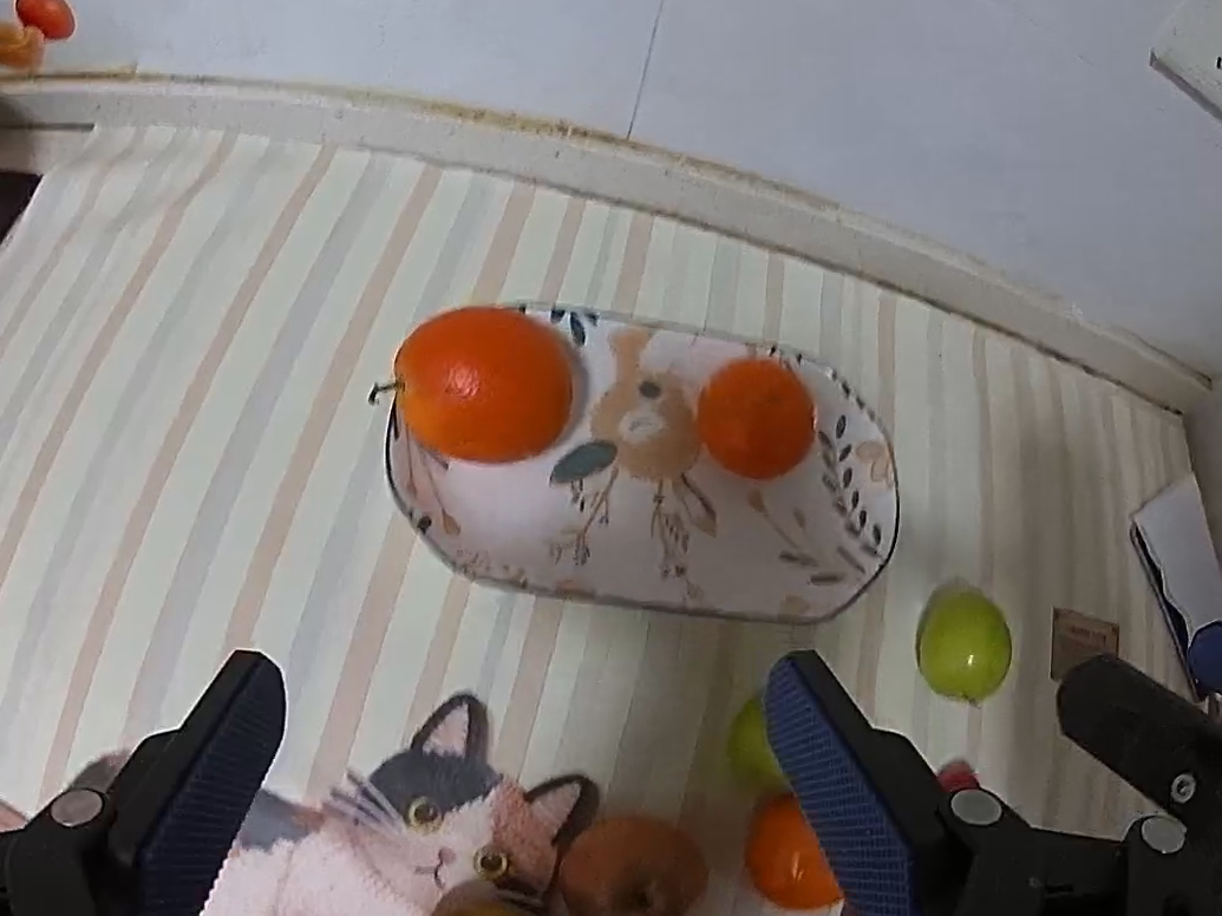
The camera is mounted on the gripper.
the large orange @ <487, 380> breadth (millimetres) = 82
distance the large orange @ <487, 380> to the plate @ <623, 514> (millimetres) = 106
closest between the large orange @ <487, 380> and the plate = large orange
